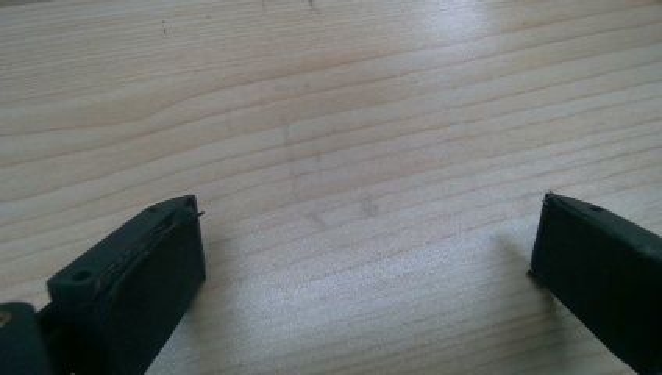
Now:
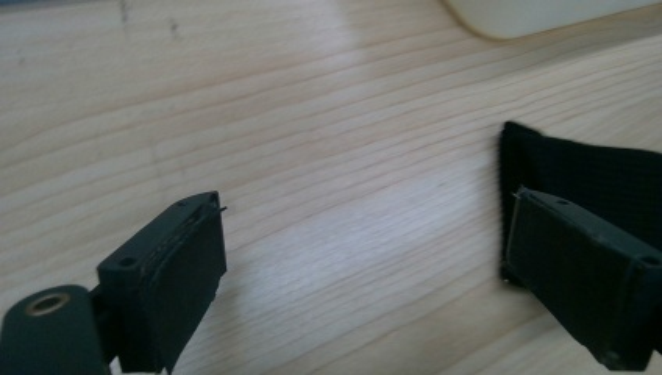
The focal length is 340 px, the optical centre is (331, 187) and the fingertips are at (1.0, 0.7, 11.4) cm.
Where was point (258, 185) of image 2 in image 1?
[404, 183]
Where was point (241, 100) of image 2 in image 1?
[383, 81]
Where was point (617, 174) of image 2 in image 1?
out of view
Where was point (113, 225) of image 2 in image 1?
[240, 211]
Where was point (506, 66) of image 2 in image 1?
out of view
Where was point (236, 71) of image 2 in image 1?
[378, 48]
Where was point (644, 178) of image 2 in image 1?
out of view
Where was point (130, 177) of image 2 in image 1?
[261, 158]
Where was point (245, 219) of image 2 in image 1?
[389, 224]
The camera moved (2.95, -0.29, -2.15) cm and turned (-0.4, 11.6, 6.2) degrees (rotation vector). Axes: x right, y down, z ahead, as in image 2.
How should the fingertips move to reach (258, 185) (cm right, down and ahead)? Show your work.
Same point in image 1: (404, 183)
Lens distortion: small
Corrected for the turn = (404, 183) rotated by (0.4, -11.6, -6.2) degrees = (333, 177)
Disparity in x = 333 - 258 = 75 px
Pixels from centre = 333 - 331 = 2 px
Depth = (focal length * move right - pixels from centre * move ahead) / disparity = (340 * 2.95 - 2 * (-2.15)) / 75 = (1003 - (-4.3)) / 75 = 1007.3 / 75 = 13.4 cm
Right of the camera = (x - centre x) * depth / focal length = (258 - 331) * 13.4 / 340 = -2.9 cm
Down from the camera = (y - centre y) * depth / focal length = (185 - 187) * 13.4 / 340 = -0.1 cm
From the fingertips = (right, down, depth) - fingertips = (-2.9, -0.1, 13.4) - (1.0, 0.7, 11.4) = (-3.9, -0.8, 2.0) cm
Is that point where the fingertips would close? no
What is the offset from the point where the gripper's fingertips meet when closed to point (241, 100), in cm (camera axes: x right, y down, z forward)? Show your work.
Same point in image 1: (383, 81)
Lens distortion: small
Corrected for the turn = (383, 81) rotated by (0.4, -11.6, -6.2) degrees = (302, 78)
Disparity in x = 302 - 241 = 61 px
Pixels from centre = 302 - 331 = -29 px
Depth = (focal length * move right - pixels from centre * move ahead) / disparity = (340 * 2.95 - (-29) * (-2.15)) / 61 = (1003 - 62.35) / 61 = 940.65 / 61 = 15.4 cm
Right of the camera = (x - centre x) * depth / focal length = (241 - 331) * 15.4 / 340 = -4.1 cm
Down from the camera = (y - centre y) * depth / focal length = (100 - 187) * 15.4 / 340 = -3.9 cm
From the fingertips = (right, down, depth) - fingertips = (-4.1, -3.9, 15.4) - (1.0, 0.7, 11.4) = (-5.1, -4.6, 4.0) cm
Is that point where the fingertips would close? no
